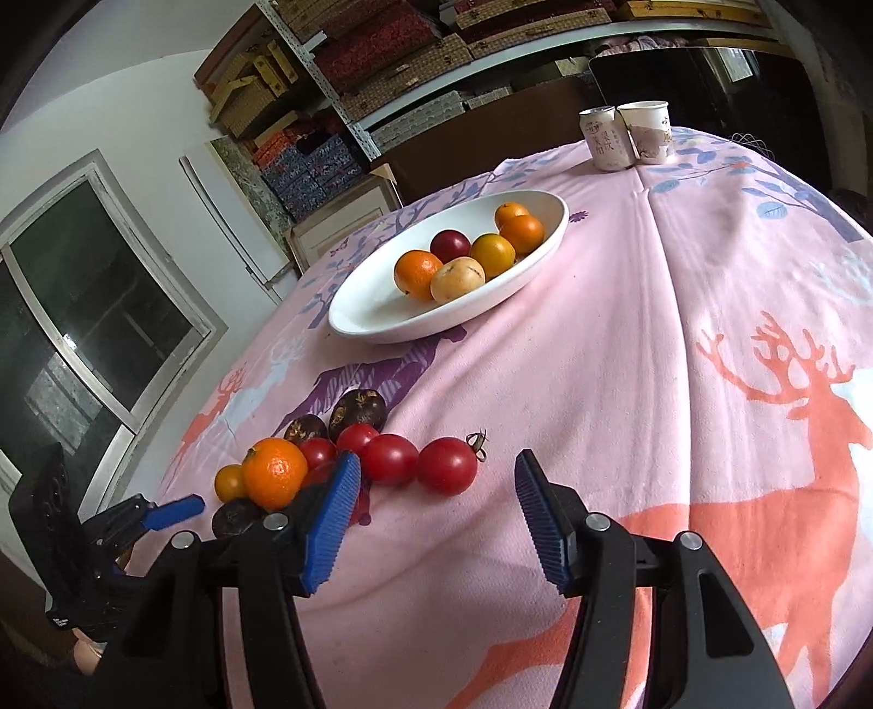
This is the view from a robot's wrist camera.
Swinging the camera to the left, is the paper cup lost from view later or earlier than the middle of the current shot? earlier
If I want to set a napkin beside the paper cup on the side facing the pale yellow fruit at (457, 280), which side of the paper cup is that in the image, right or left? left
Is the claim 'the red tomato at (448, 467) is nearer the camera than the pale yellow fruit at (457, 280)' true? yes
